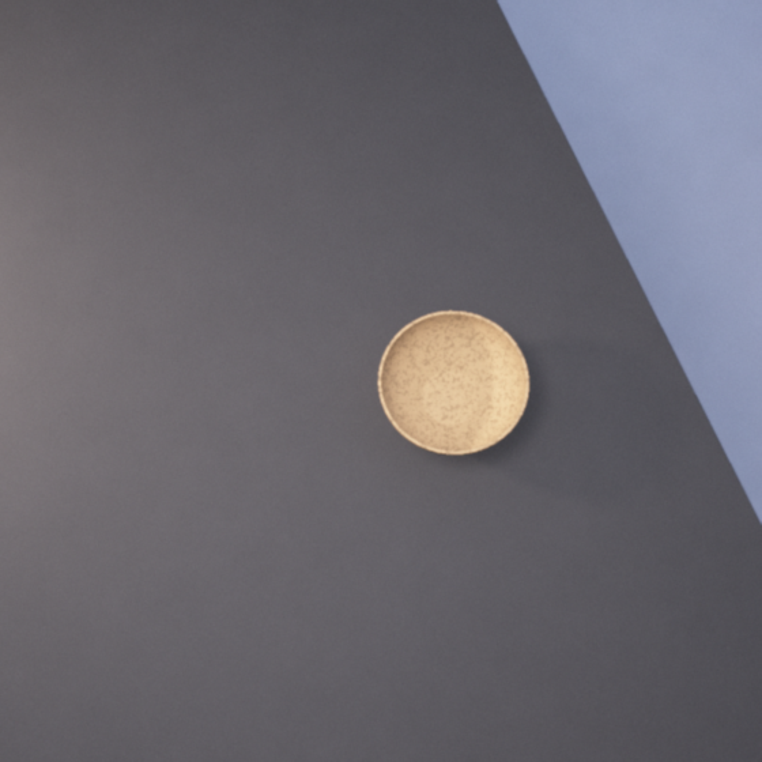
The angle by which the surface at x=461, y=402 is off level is 0°.
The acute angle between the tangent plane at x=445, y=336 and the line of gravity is 40°.
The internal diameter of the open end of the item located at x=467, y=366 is 6 inches.
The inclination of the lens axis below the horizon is 72°.
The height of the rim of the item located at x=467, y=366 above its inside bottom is 2 inches.
